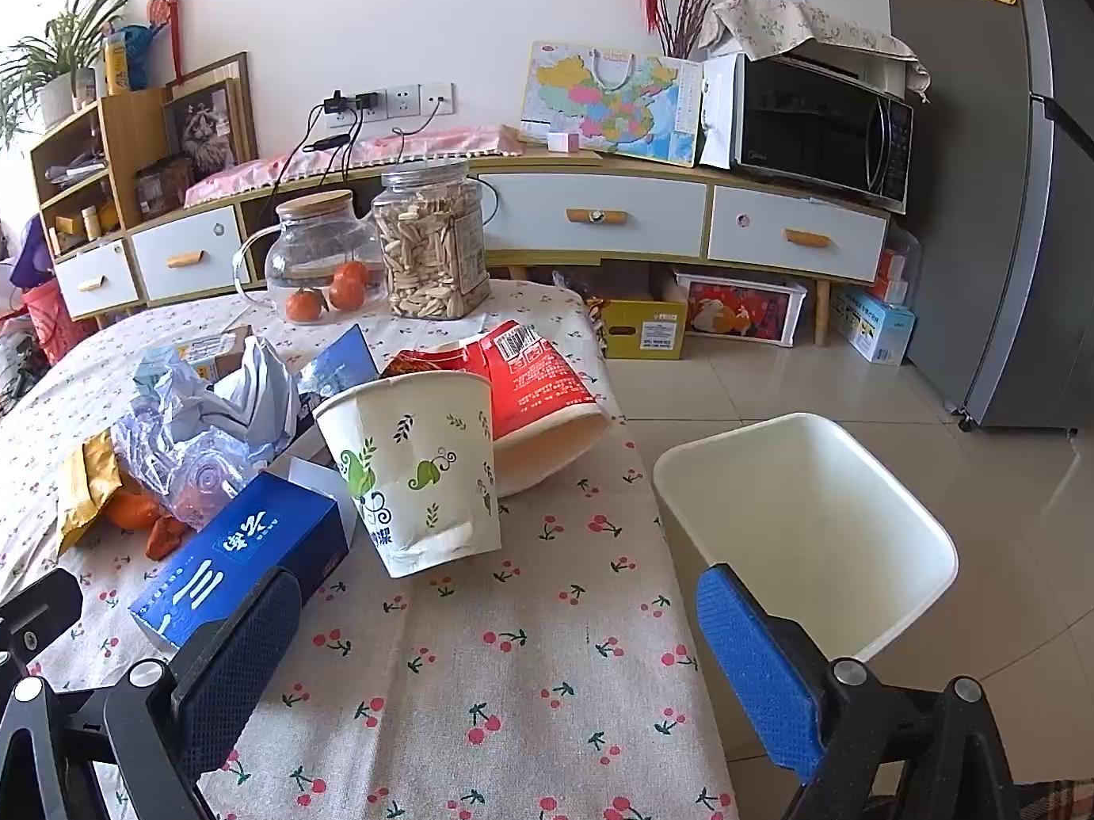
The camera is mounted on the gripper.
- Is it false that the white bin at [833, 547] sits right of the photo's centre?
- no
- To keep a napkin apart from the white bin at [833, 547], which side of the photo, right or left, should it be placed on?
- left
